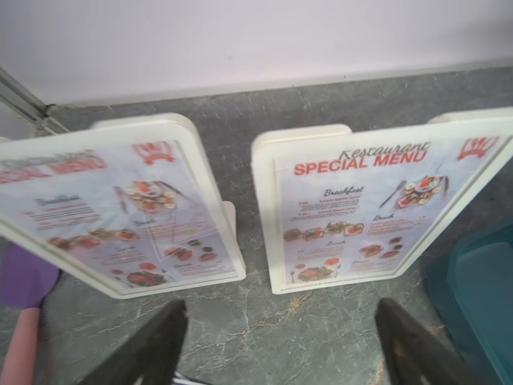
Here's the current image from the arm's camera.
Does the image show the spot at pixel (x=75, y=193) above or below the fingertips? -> above
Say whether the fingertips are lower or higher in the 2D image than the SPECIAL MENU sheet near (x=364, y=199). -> lower
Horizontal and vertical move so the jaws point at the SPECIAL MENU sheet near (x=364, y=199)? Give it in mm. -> right by 66 mm and up by 9 mm
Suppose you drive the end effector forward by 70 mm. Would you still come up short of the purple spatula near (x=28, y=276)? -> yes
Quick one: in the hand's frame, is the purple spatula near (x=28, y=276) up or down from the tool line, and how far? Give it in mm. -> down by 137 mm
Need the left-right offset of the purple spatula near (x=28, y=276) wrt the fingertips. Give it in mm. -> left by 328 mm
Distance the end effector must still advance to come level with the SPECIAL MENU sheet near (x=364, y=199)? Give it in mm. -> 78 mm
